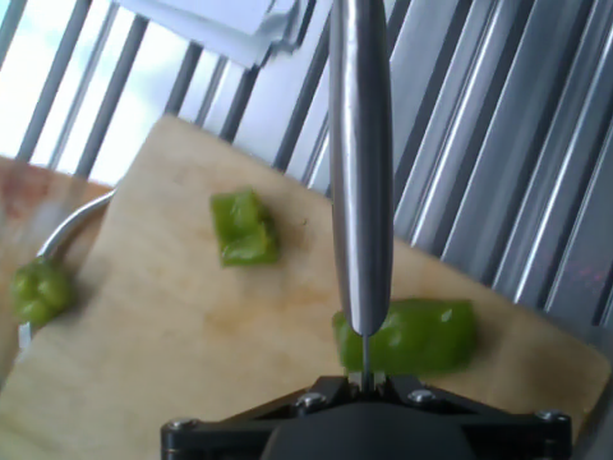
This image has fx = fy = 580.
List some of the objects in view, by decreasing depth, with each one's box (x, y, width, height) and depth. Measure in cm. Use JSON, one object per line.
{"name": "green pepper piece", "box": [211, 189, 67, 77], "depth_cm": 34.3}
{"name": "green pepper piece", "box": [11, 258, 62, 68], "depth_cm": 34.2}
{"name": "green pepper piece", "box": [332, 299, 144, 75], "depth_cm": 33.5}

